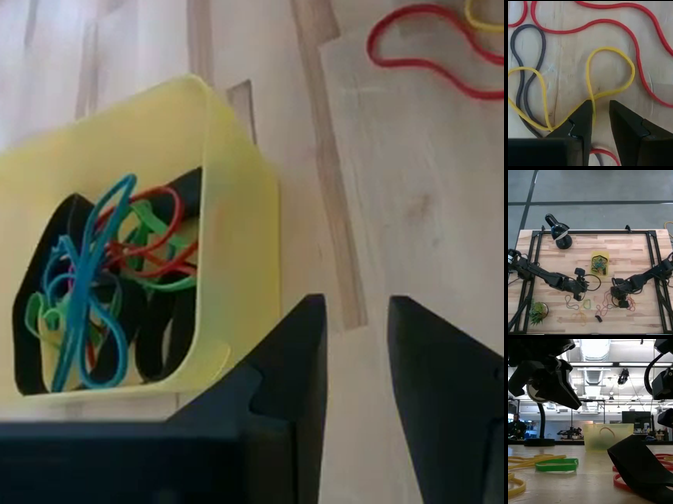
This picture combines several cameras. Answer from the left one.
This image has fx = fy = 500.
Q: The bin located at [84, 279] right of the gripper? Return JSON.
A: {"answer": false}
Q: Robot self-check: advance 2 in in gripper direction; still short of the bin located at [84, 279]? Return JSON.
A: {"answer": true}
